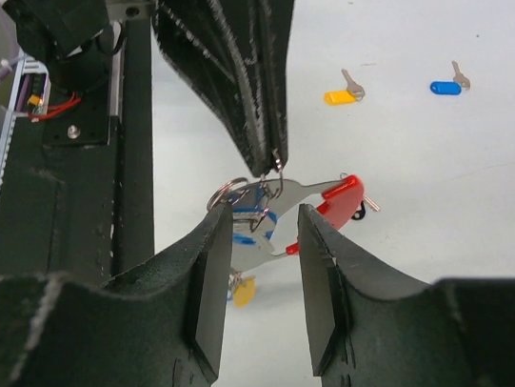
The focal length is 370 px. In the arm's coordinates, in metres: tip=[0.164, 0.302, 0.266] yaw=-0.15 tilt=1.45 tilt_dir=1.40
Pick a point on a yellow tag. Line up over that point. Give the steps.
Yellow tag: at (243, 295)
Spot straight below the gripper: (235, 323)
Gap right in the picture ≈ 0.006 m
Gap up in the picture ≈ 0.025 m
Picture right, in the arm's axes = (cos(yaw), sin(yaw)) = (cos(-0.15), sin(-0.15)) = (0.989, -0.149)
Picture up, in the arm's axes = (-sin(yaw), cos(yaw)) = (0.149, 0.989)
Move = gap right × picture right + gap up × picture up = 0.006 × (0.989, -0.149) + 0.025 × (0.149, 0.989) = (0.010, 0.024) m
New position = tip + move = (0.164, 0.302) + (0.010, 0.024) = (0.174, 0.326) m
Length of the move = √(0.010² + 0.024²) = 0.026 m
Lined up before moving (within 0.02 m)? 0.026 ≥ 0.02, so no
